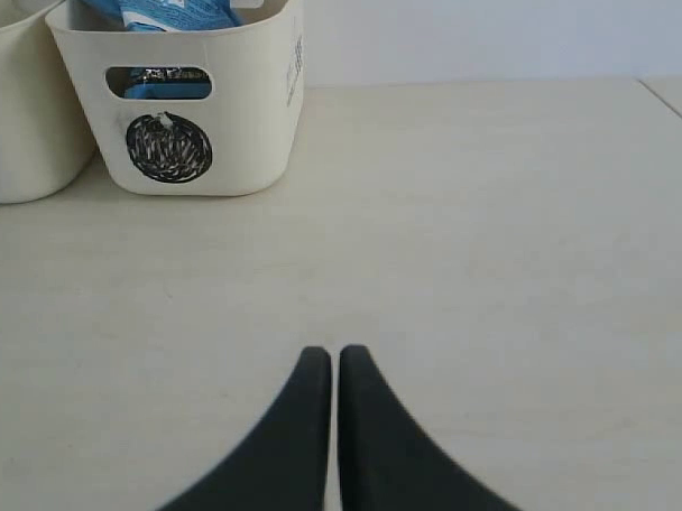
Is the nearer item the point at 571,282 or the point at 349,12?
the point at 571,282

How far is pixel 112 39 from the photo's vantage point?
376 mm

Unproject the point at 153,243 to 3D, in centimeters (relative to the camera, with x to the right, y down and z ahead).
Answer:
(-14.4, -0.9, 42.5)

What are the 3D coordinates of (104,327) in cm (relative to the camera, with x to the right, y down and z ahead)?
(-15.1, 4.6, 35.8)

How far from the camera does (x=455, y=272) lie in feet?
1.276

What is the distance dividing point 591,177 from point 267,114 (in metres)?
0.283

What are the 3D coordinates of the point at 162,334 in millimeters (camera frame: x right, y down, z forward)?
(-112, 50, 351)

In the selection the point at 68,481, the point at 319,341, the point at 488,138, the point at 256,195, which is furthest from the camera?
the point at 488,138

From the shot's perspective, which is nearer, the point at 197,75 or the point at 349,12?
the point at 197,75

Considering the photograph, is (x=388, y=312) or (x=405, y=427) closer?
(x=405, y=427)

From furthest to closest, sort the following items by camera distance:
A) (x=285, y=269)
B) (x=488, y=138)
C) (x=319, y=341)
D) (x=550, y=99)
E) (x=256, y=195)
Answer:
(x=550, y=99)
(x=488, y=138)
(x=256, y=195)
(x=285, y=269)
(x=319, y=341)

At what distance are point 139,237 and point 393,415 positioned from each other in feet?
1.259

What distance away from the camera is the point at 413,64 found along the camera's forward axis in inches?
25.00

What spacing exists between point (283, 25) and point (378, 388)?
0.375 meters

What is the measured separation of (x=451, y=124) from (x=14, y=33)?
0.390 meters

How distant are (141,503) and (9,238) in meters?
0.270

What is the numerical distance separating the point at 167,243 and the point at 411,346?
0.206 metres

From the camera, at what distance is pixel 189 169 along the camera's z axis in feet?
1.463

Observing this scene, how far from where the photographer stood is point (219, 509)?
0.063 m

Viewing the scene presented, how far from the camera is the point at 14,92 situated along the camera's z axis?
0.418 m

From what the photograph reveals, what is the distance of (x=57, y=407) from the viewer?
31.2 cm

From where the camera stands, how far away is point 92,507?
0.875ft

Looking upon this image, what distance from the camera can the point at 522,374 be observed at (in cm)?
31.8
